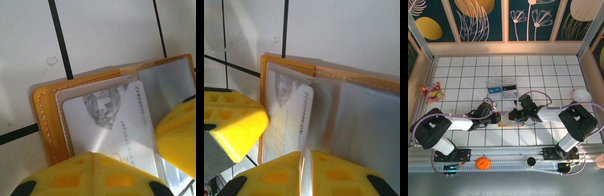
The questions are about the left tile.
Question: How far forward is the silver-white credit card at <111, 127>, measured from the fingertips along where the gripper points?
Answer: About 1.5 centimetres

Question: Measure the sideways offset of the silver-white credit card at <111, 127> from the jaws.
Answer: 1.2 centimetres to the right

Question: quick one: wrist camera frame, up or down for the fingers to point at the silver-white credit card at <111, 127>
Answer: Up

